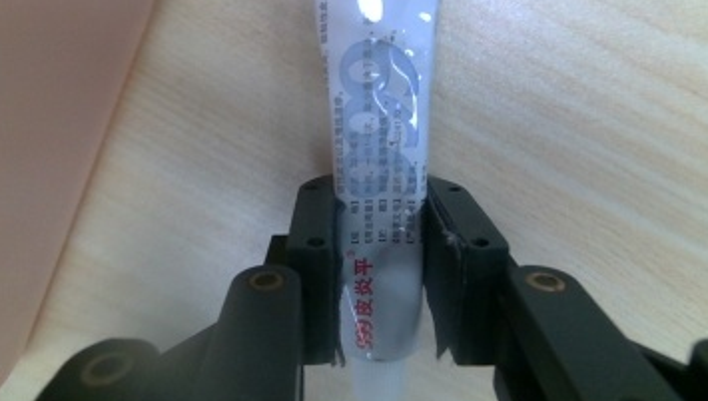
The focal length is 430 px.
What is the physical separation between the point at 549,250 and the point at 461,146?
37 millimetres

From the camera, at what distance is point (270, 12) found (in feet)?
0.304

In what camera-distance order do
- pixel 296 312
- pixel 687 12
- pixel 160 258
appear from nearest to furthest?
pixel 296 312 < pixel 687 12 < pixel 160 258

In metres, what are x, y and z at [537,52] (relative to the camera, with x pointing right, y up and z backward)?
(0.040, 0.032, -0.095)

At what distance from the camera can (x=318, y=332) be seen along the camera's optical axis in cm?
7.8

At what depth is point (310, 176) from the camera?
0.345ft

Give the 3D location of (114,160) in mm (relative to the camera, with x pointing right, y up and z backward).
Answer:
(-60, 10, -106)

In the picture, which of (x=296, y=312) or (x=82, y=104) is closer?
(x=296, y=312)

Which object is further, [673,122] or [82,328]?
[82,328]

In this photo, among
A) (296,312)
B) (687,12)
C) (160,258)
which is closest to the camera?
(296,312)

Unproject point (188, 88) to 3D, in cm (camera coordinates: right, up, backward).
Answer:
(-3.9, 2.6, -9.9)

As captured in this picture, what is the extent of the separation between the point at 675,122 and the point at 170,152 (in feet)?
0.390

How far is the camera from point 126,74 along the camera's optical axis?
0.314 feet

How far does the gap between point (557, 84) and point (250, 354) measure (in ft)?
0.281

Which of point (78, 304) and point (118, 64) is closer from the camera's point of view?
point (118, 64)

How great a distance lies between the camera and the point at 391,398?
0.394ft

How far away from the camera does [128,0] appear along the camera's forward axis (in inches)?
3.49

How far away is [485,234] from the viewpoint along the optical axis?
7.6 centimetres

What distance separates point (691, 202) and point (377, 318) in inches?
3.21

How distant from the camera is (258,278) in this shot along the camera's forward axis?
71 mm

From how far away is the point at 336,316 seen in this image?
0.079 m

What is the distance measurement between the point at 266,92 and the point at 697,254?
0.376 ft

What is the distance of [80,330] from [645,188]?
0.517ft
